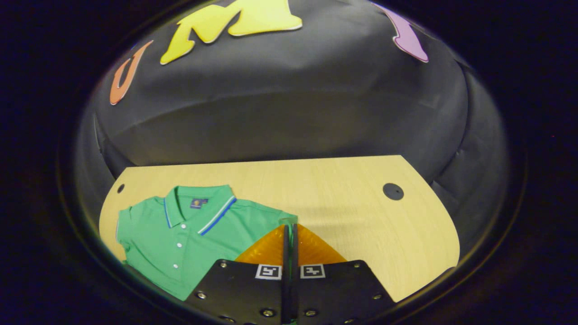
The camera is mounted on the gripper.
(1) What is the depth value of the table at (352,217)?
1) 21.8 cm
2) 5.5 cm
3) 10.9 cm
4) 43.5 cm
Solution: 1
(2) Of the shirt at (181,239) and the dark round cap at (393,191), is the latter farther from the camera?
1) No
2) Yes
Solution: 2
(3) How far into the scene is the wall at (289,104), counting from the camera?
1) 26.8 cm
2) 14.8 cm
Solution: 1
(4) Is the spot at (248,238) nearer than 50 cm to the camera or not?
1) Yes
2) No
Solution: 1
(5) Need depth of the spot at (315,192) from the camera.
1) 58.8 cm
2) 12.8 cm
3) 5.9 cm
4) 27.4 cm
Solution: 4
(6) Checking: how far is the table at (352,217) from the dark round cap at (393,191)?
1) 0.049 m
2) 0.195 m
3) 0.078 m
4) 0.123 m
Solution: 4
